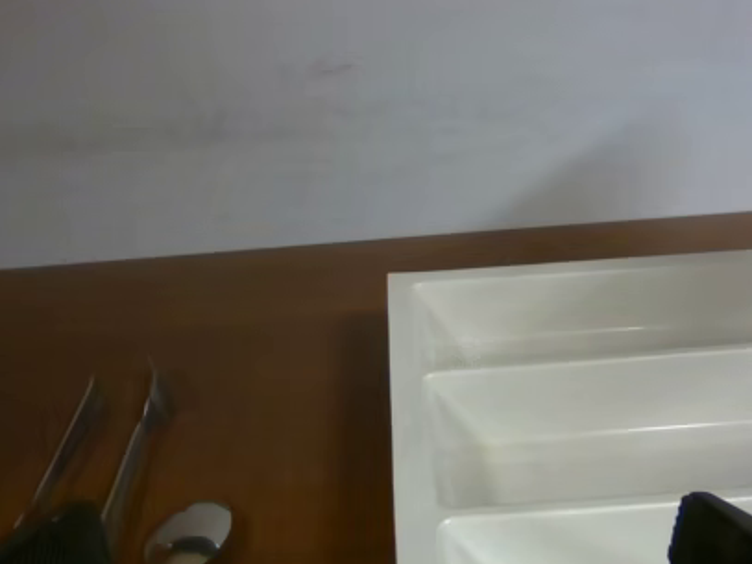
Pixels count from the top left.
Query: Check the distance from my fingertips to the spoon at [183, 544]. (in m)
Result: 0.245 metres.
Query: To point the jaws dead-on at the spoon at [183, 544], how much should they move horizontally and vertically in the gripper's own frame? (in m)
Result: 0.106 metres to the left, 0.164 metres down.
